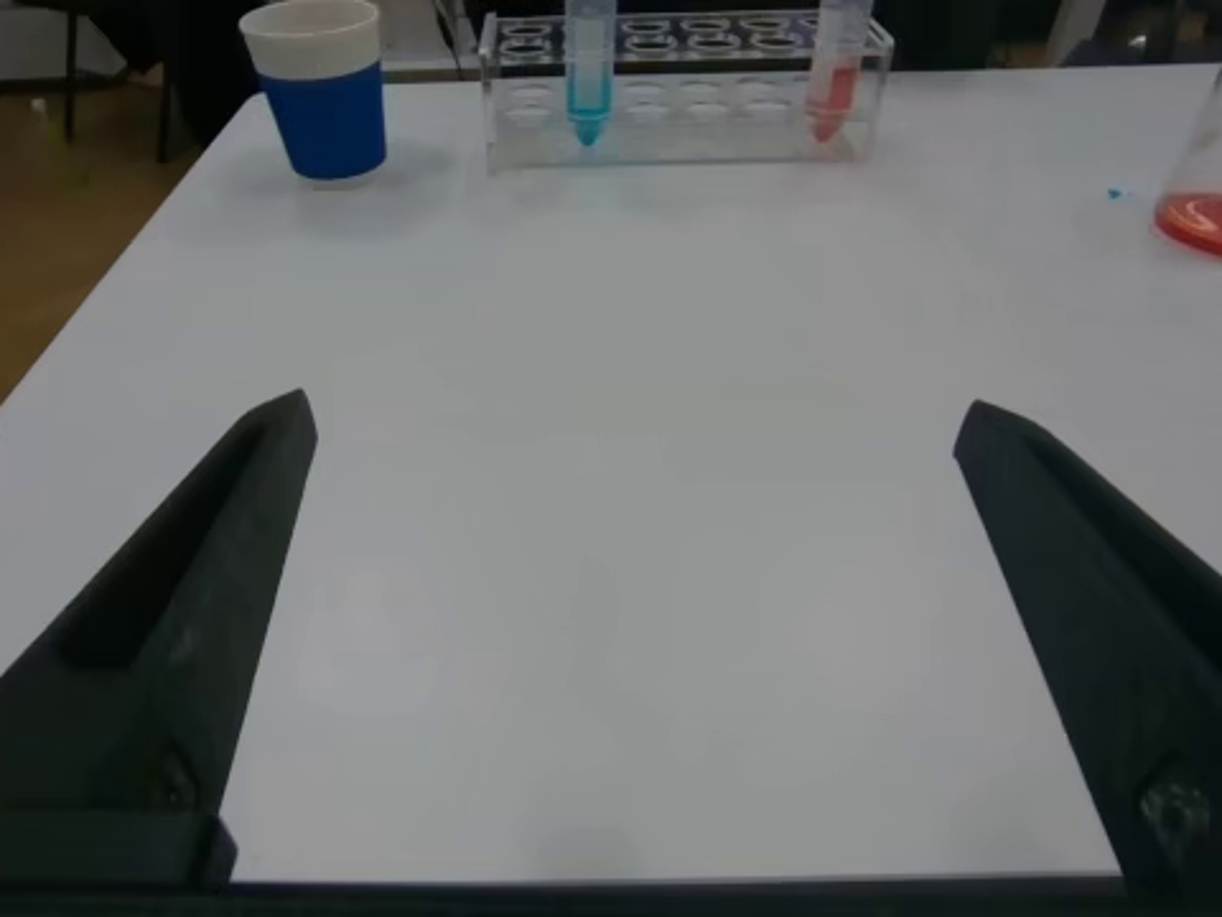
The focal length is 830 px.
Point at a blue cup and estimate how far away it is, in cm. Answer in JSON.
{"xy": [309, 36], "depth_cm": 42.9}
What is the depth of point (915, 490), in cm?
30.6
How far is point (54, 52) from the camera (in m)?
2.703
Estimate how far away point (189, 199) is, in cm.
48.5
